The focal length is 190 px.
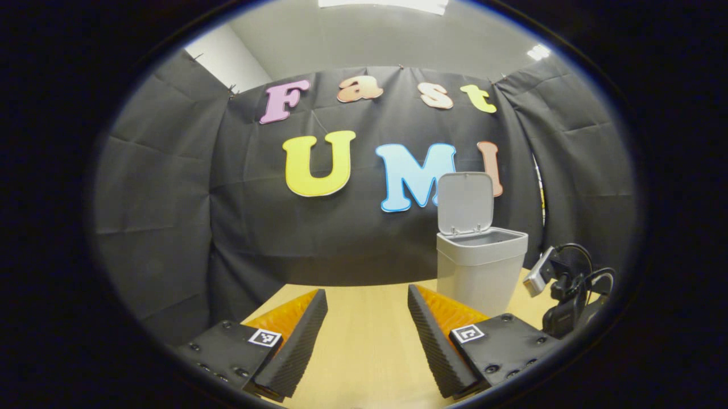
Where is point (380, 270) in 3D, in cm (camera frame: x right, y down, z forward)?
(7.8, 32.0, 79.5)

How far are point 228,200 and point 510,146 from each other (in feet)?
5.844

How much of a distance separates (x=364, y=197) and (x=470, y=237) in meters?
0.474

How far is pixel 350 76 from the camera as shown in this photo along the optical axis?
2.859 feet

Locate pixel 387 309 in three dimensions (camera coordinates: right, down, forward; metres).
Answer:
(0.086, 0.410, 0.565)

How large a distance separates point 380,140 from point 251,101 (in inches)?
37.53

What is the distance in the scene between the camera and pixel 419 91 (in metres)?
0.859

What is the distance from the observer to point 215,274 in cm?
78.6

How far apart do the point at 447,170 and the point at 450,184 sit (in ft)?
1.044

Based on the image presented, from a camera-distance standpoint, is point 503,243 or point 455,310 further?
point 503,243

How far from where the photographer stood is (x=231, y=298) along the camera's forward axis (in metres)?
0.801

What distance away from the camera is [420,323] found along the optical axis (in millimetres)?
92

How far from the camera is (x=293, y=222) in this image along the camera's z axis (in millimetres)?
802

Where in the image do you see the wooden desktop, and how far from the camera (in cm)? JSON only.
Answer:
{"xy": [364, 341], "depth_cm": 38.5}

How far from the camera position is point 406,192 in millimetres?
799

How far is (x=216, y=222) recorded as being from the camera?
80.7cm

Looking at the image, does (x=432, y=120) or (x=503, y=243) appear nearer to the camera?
(x=503, y=243)
